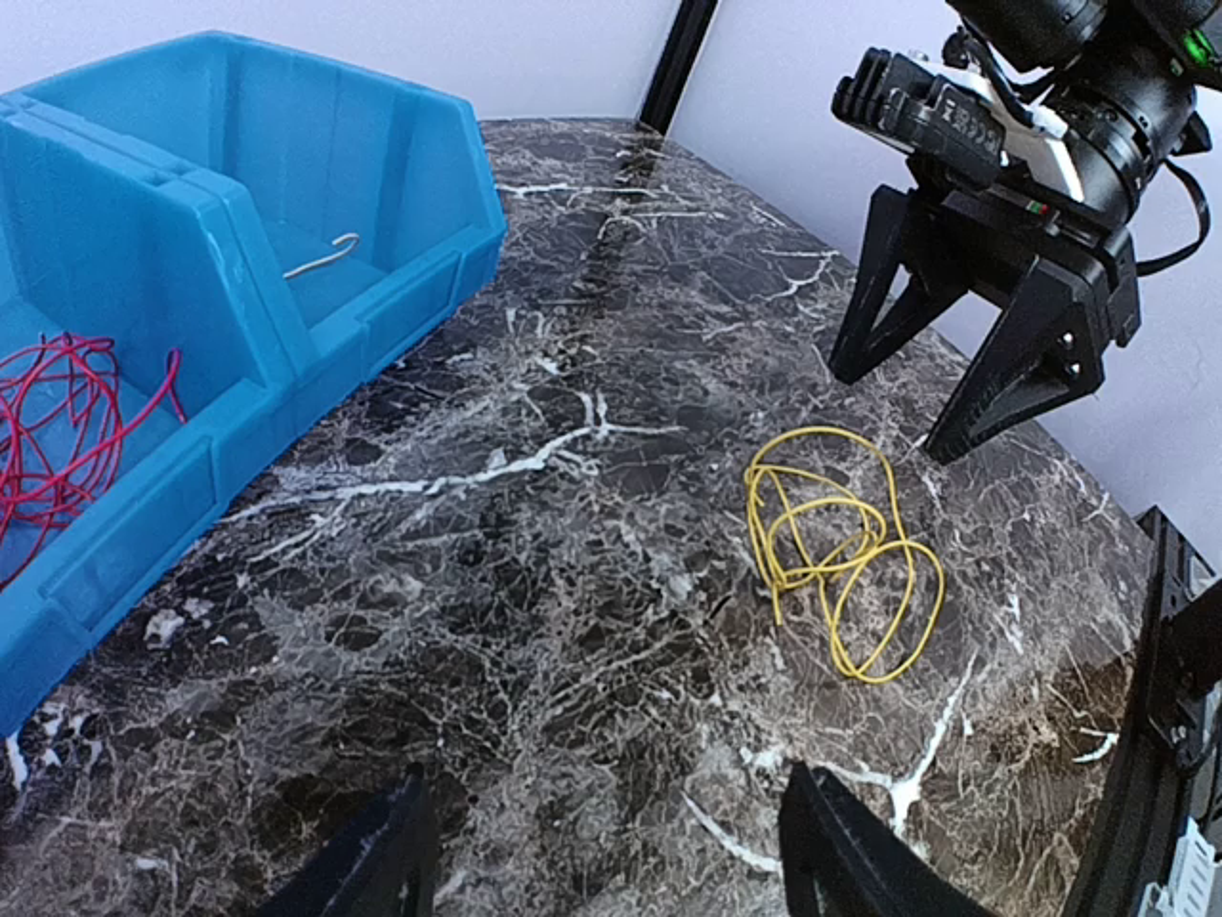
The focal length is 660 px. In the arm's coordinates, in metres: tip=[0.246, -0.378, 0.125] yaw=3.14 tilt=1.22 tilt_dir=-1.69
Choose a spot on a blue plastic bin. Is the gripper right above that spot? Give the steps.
Blue plastic bin: at (176, 172)
Where the gripper would land: (498, 889)
Offset right in the image: about -0.152 m
Offset up in the image: about 0.169 m
Image right, in the arm's axes = (cos(yaw), sin(yaw)) = (cos(3.14), sin(3.14)) = (-1.000, 0.002)
Image up, in the arm's axes = (-sin(yaw), cos(yaw)) = (-0.002, -1.000)
Move = offset right * image right + offset up * image up = -0.152 * (-1.000, 0.002) + 0.169 * (-0.002, -1.000) = (0.152, -0.169) m
Target = tip + move = (0.246, -0.378) + (0.152, -0.169) = (0.398, -0.547) m
Distance to move = sqrt(0.152^2 + (-0.169)^2) = 0.227 m
Lined up (within 0.02 m)? 0.227 >= 0.02, so no
